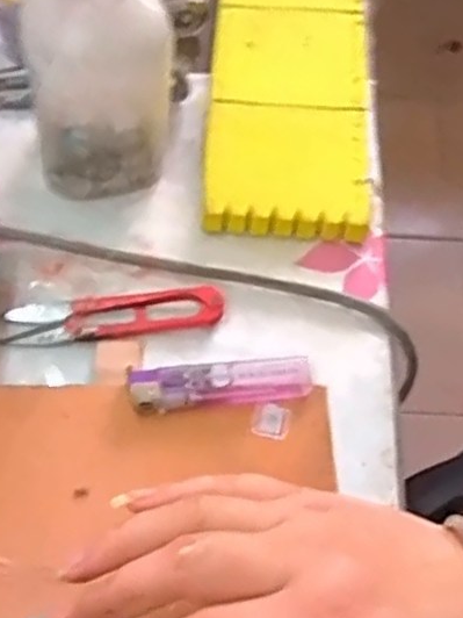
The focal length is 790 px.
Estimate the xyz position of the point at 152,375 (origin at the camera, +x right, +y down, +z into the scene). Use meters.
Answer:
(-0.034, 0.029, 0.338)

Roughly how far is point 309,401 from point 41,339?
12.3 cm

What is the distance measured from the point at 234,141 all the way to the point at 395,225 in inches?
42.95

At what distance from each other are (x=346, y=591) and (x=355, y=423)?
0.11 metres

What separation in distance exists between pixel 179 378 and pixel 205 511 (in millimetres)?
85

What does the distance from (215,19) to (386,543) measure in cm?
31.5

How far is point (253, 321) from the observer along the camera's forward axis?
369 millimetres

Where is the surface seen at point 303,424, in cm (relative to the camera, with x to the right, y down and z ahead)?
(3.0, 5.0, 33.7)

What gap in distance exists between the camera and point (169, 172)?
0.41m

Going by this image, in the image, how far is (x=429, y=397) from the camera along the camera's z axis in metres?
1.11

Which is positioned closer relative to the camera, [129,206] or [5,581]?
[5,581]

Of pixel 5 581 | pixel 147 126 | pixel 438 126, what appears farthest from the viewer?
pixel 438 126

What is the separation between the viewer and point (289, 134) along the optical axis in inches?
16.41

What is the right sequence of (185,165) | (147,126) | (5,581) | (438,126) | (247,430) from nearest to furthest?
(5,581) → (247,430) → (147,126) → (185,165) → (438,126)

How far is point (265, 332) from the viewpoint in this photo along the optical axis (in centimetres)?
36.6

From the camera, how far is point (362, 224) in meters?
0.39

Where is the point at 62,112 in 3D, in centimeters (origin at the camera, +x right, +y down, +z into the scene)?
(-7.5, -8.6, 35.7)

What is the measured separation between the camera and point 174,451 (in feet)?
1.08

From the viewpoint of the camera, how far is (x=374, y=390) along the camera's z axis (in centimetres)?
35.3

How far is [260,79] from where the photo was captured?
43.5 cm

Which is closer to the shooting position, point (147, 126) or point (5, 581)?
point (5, 581)

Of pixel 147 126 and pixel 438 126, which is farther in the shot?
pixel 438 126

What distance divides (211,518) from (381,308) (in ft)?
0.50
